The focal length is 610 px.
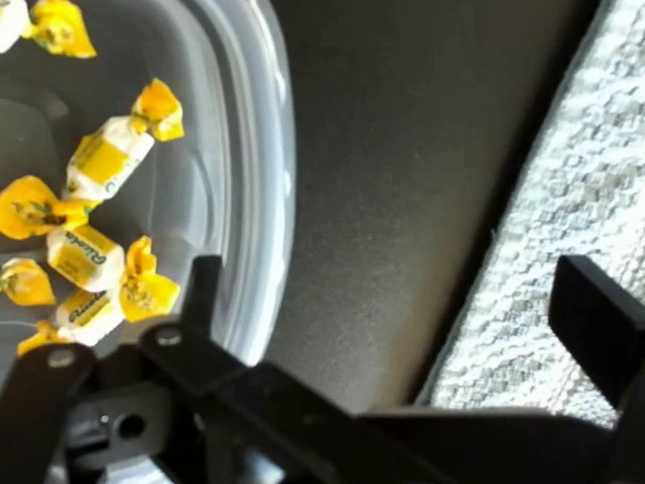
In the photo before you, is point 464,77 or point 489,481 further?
point 464,77

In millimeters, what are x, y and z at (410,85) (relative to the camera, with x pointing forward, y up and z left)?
(205, 53, -29)

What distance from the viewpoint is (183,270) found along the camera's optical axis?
0.663 ft

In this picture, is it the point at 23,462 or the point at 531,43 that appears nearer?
the point at 23,462

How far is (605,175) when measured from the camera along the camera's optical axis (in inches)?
9.03

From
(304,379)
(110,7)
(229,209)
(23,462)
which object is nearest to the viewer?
(23,462)

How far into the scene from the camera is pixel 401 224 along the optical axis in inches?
8.86

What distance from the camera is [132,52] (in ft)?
0.566

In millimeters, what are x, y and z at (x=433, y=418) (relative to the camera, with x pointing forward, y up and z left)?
(98, -28, -17)

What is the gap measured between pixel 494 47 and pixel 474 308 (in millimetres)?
96

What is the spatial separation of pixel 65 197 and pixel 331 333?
111 millimetres

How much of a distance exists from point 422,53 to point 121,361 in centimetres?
14.2

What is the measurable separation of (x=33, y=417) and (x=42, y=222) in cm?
10.0

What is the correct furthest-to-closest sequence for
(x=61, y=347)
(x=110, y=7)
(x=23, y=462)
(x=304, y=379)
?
(x=304, y=379), (x=110, y=7), (x=61, y=347), (x=23, y=462)

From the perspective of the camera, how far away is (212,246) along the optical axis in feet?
0.661

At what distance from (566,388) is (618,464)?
0.677 ft

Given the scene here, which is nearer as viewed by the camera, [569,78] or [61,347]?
[61,347]

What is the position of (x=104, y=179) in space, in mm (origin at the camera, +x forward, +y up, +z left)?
(171, 18, 63)

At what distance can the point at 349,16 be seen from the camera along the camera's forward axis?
0.190 metres

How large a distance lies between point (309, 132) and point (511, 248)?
0.090m

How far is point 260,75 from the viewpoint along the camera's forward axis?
182mm

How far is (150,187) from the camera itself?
19.1cm

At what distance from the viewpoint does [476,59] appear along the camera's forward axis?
0.684 feet
